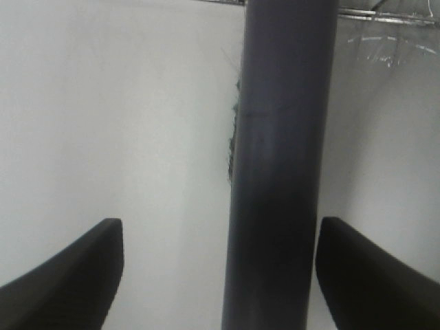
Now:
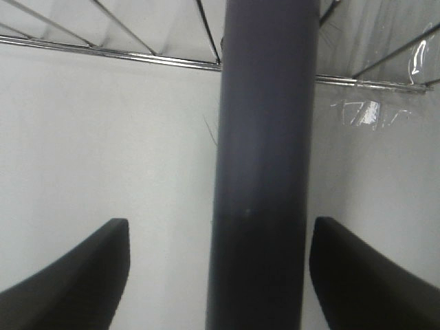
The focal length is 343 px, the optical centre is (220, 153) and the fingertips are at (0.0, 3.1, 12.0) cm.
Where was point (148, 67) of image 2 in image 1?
[166, 0]
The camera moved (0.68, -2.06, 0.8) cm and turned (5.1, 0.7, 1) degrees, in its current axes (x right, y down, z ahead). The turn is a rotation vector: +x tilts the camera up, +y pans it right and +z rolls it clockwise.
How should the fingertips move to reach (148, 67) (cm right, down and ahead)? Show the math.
Same point in image 1: (166, 0)
Lens distortion: small
With the camera's turn undone = (166, 0) rotated by (-5.1, -0.7, -1) degrees = (161, 36)
Parallax in y = 36 − 67 = -31 px
Pixels from centre = 36 − 153 = -117 px
Depth = (focal length × move down − pixels from centre × move ahead) / parallax = (343 × (-2.06) − (-117) × 0.8) / (-31) = (-706.58 − (-93.6)) / (-31) = -612.98 / (-31) = 19.8 cm
Right of the camera = (x − centre x) × depth / focal length = (148 − 220) × 19.8 / 343 = -4.2 cm
Down from the camera = (y − centre y) × depth / focal length = (67 − 153) × 19.8 / 343 = -5.0 cm
Offset = (right, down, depth) − fingertips = (-4.2, -5.0, 19.8) − (0.0, 3.1, 12.0) = (-4.2, -8.1, 7.8) cm
Between the fingers? no
